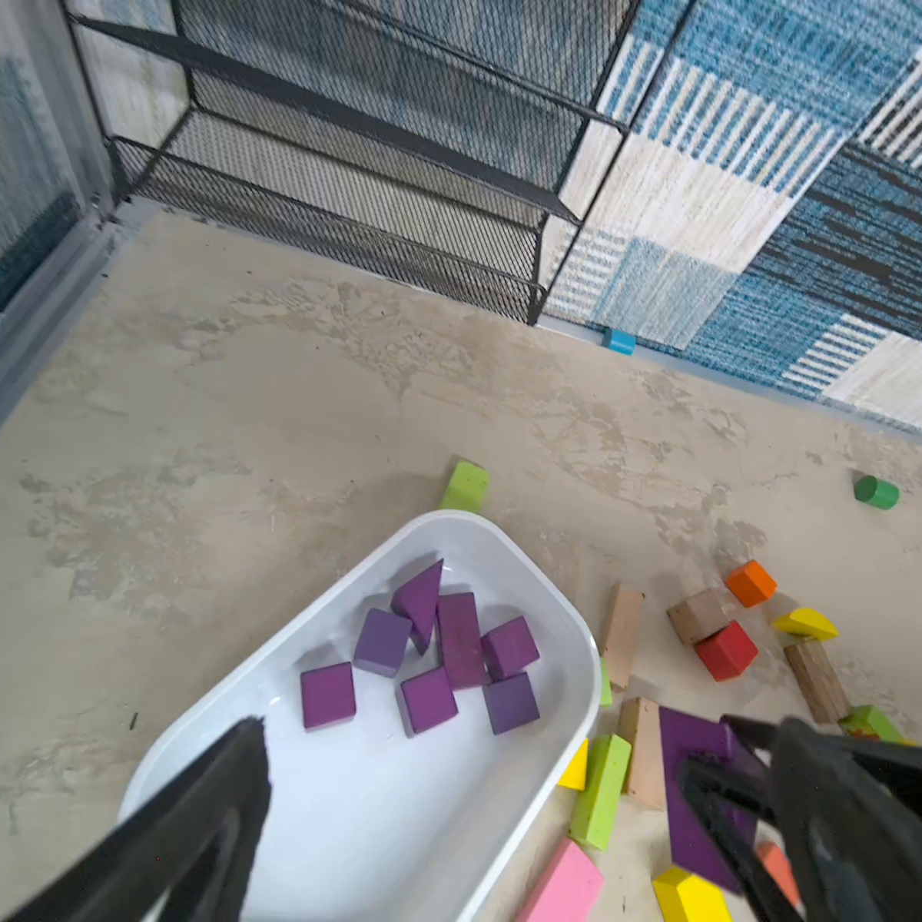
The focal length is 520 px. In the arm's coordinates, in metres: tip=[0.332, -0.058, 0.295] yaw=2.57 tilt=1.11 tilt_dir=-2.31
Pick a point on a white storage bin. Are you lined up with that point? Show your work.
White storage bin: pixel (369, 798)
Spot straight below the gripper: (373, 803)
Offset right in the picture ≈ -0.002 m
Offset up in the picture ≈ 0.002 m
Picture right, in the arm's axes = (cos(yaw), sin(yaw)) = (cos(2.57), sin(2.57)) = (-0.841, 0.541)
Picture up, in the arm's axes = (-sin(yaw), cos(yaw)) = (-0.541, -0.841)
Move = offset right × picture right + offset up × picture up = -0.002 × (-0.841, 0.541) + 0.002 × (-0.541, -0.841) = (0.001, -0.003) m
Goal = tip + move = (0.332, -0.058) + (0.001, -0.003) = (0.333, -0.061) m
Length of the move = √(0.001² + (-0.003)²) = 0.003 m
Lined up (within 0.02 m)? 0.003 < 0.02, so yes
